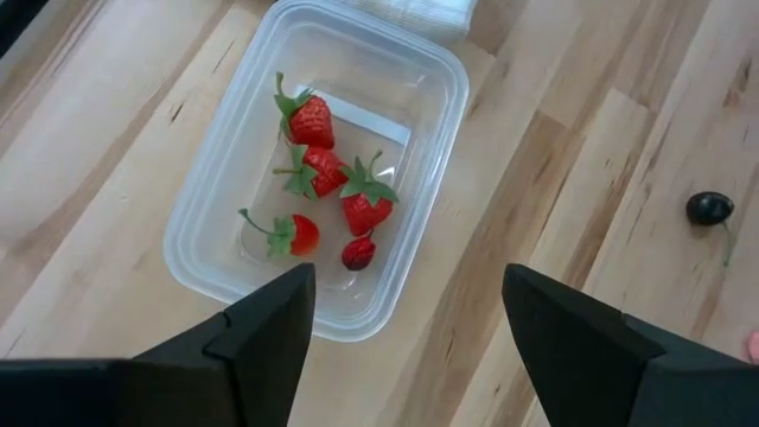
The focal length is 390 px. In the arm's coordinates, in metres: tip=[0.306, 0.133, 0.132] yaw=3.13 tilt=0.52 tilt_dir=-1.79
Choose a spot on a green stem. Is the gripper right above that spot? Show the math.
Green stem: at (243, 211)
Going straight down, the gripper lands at: (380, 281)
Error right in the image ≈ -0.084 m
Error up in the image ≈ 0.044 m
Image right, in the arm's axes = (cos(yaw), sin(yaw)) = (cos(3.13), sin(3.13)) = (-1.000, 0.012)
Image up, in the arm's axes = (-sin(yaw), cos(yaw)) = (-0.012, -1.000)
Move = error right × image right + error up × image up = -0.084 × (-1.000, 0.012) + 0.044 × (-0.012, -1.000) = (0.083, -0.045) m
New position = tip + move = (0.306, 0.133) + (0.083, -0.045) = (0.389, 0.088) m
Distance to move = √(0.083² + (-0.045)²) = 0.094 m
Lined up (within 0.02 m)? 0.094 ≥ 0.02, so no
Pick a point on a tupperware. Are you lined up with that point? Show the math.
Tupperware: at (388, 78)
Going straight down, the gripper lands at: (380, 281)
Error right in the image ≈ 0.010 m
Error up in the image ≈ 0.141 m
Image right, in the arm's axes = (cos(yaw), sin(yaw)) = (cos(3.13), sin(3.13)) = (-1.000, 0.012)
Image up, in the arm's axes = (-sin(yaw), cos(yaw)) = (-0.012, -1.000)
Move = error right × image right + error up × image up = 0.010 × (-1.000, 0.012) + 0.141 × (-0.012, -1.000) = (-0.012, -0.141) m
New position = tip + move = (0.306, 0.133) + (-0.012, -0.141) = (0.294, -0.008) m
Distance to move = √((-0.012)² + (-0.141)²) = 0.142 m
Lined up (within 0.02 m)? 0.142 ≥ 0.02, so no
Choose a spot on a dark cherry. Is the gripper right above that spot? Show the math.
Dark cherry: at (709, 206)
Going straight down, the gripper lands at: (380, 281)
Error right in the image ≈ 0.238 m
Error up in the image ≈ 0.050 m
Image right, in the arm's axes = (cos(yaw), sin(yaw)) = (cos(3.13), sin(3.13)) = (-1.000, 0.012)
Image up, in the arm's axes = (-sin(yaw), cos(yaw)) = (-0.012, -1.000)
Move = error right × image right + error up × image up = 0.238 × (-1.000, 0.012) + 0.050 × (-0.012, -1.000) = (-0.239, -0.047) m
New position = tip + move = (0.306, 0.133) + (-0.239, -0.047) = (0.067, 0.086) m
Distance to move = √((-0.239)² + (-0.047)²) = 0.244 m
Lined up (within 0.02 m)? 0.244 ≥ 0.02, so no
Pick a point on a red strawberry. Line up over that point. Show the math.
Red strawberry: at (306, 116)
Going straight down, the gripper lands at: (380, 281)
Error right in the image ≈ -0.043 m
Error up in the image ≈ 0.097 m
Image right, in the arm's axes = (cos(yaw), sin(yaw)) = (cos(3.13), sin(3.13)) = (-1.000, 0.012)
Image up, in the arm's axes = (-sin(yaw), cos(yaw)) = (-0.012, -1.000)
Move = error right × image right + error up × image up = -0.043 × (-1.000, 0.012) + 0.097 × (-0.012, -1.000) = (0.042, -0.098) m
New position = tip + move = (0.306, 0.133) + (0.042, -0.098) = (0.348, 0.035) m
Distance to move = √(0.042² + (-0.098)²) = 0.107 m
Lined up to begin with (within 0.02 m)? 0.107 ≥ 0.02, so no
